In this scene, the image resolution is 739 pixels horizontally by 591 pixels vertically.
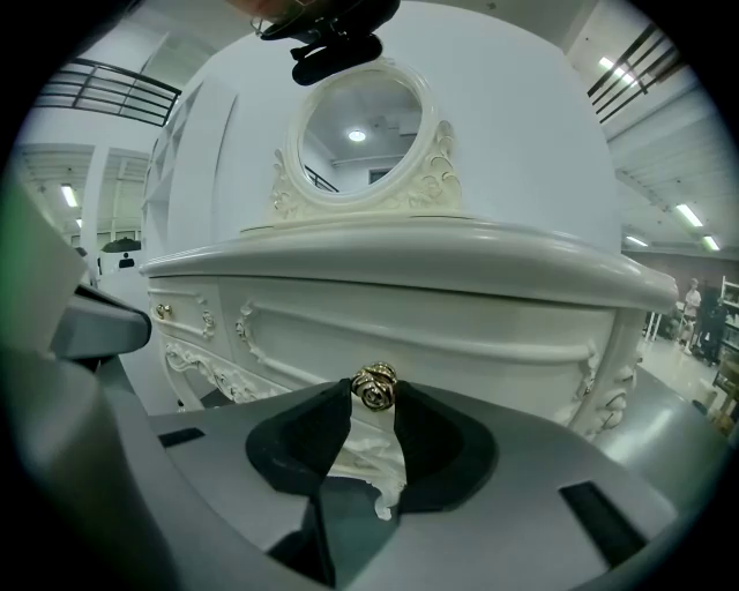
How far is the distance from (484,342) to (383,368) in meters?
0.060

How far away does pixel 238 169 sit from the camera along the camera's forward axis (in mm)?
585

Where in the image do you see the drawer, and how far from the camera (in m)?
(462, 341), 0.085 m

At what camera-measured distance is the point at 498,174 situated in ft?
1.219

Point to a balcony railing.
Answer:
(117, 92)

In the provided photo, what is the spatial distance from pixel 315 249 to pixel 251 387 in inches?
8.45

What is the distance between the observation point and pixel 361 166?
493mm

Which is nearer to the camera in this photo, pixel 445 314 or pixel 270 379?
pixel 445 314

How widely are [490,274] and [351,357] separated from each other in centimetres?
10.0

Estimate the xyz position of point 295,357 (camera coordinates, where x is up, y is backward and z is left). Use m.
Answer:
(-0.055, -0.145, 0.069)

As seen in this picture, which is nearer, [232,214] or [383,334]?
[383,334]

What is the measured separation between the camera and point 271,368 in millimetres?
163

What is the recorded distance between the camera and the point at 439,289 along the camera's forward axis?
0.083 metres

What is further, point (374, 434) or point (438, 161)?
point (438, 161)

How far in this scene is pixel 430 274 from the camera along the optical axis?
0.076 m

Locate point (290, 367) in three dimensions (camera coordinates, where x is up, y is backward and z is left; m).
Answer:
(-0.068, -0.152, 0.078)

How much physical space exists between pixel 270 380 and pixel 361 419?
11.5 cm

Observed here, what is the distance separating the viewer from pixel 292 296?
125 mm

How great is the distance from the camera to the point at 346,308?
109mm
